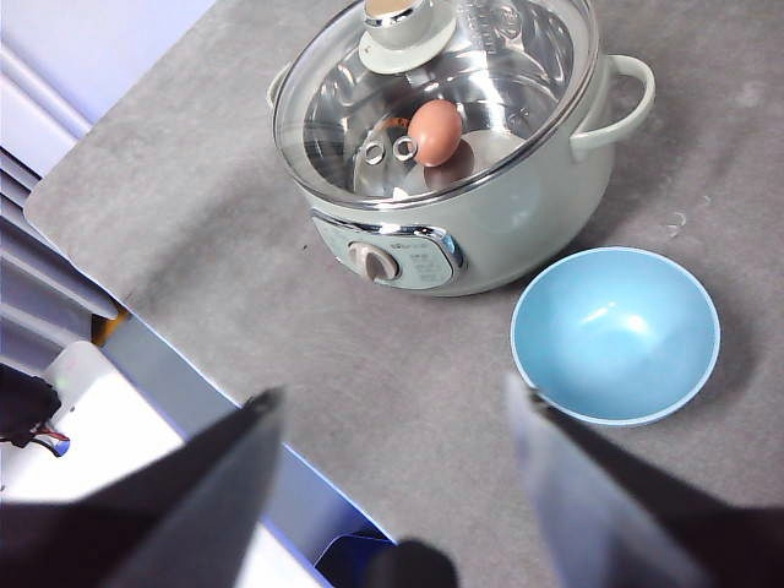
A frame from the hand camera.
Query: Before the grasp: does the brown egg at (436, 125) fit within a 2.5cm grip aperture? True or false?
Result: False.
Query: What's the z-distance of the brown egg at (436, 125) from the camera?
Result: 43.4cm.
